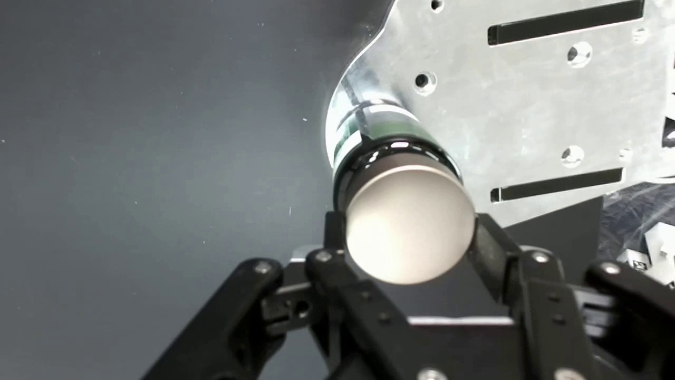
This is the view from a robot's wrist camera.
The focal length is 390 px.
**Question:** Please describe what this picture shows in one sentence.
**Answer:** A black robotic gripper is positioned around a cylindrical object with a pale round top, beside a silver metal plate with slots and holes, above a dark grey surface.

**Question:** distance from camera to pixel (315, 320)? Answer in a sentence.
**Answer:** That's 12 centimeters.

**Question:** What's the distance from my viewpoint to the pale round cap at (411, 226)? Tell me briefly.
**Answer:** Close to 16 centimeters.

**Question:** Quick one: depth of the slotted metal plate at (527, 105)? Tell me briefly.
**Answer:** Around 26 centimeters.

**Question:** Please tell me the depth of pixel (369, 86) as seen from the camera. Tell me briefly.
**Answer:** Approximately 25 centimeters.

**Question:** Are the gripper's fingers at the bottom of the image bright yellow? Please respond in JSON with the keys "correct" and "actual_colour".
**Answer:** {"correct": false, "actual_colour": "black"}

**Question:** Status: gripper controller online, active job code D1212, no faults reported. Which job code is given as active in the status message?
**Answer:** Job code D1212.

